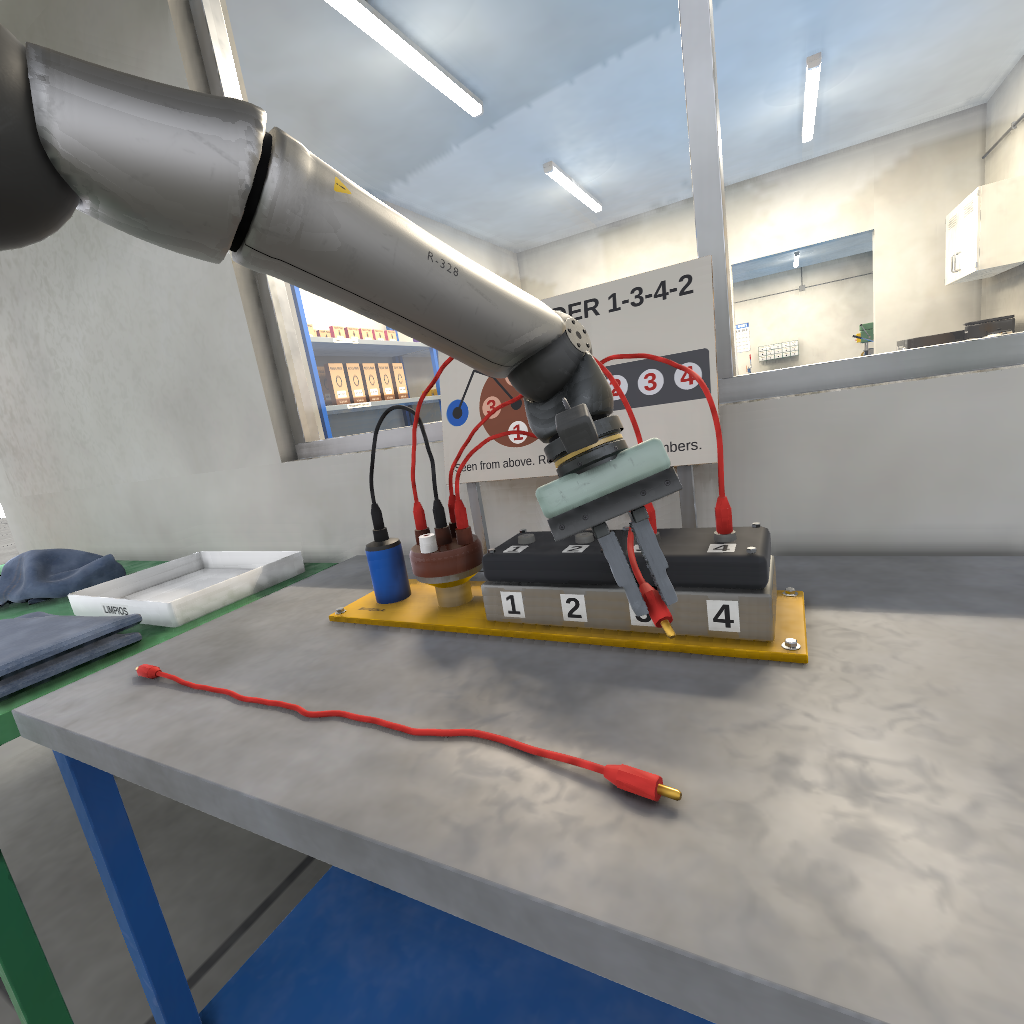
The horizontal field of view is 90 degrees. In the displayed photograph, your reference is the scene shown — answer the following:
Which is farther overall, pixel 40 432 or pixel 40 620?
pixel 40 432

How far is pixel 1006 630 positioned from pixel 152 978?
1.17 metres

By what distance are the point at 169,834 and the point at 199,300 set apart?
1549 mm

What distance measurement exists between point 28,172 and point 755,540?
59.4 cm

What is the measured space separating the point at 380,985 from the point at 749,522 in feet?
3.11

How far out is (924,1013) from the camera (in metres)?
0.22

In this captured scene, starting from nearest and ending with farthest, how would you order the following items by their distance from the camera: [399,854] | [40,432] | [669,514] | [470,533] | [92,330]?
[399,854] < [470,533] < [669,514] < [92,330] < [40,432]

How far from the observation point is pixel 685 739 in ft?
1.34

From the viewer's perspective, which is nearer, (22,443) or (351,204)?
(351,204)

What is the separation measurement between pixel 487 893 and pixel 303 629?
552 millimetres

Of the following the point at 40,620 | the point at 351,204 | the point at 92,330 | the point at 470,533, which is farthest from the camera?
the point at 92,330

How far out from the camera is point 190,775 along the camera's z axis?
46.5 centimetres

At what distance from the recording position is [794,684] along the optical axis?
456 millimetres

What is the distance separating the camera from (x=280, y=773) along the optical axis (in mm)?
446

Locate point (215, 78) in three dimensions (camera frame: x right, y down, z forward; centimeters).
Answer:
(-64.6, -94.5, 111.8)

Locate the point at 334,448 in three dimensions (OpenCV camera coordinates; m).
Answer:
(-0.425, -0.152, 1.229)

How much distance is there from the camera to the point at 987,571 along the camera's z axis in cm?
61.2

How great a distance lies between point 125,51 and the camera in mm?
1152

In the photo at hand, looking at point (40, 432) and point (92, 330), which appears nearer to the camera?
point (92, 330)

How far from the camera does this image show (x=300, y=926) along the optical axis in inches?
37.43

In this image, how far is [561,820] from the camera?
1.146 feet

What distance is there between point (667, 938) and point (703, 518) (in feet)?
2.10

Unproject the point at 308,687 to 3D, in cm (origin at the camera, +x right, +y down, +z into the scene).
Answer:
(-23.5, 20.3, 59.2)
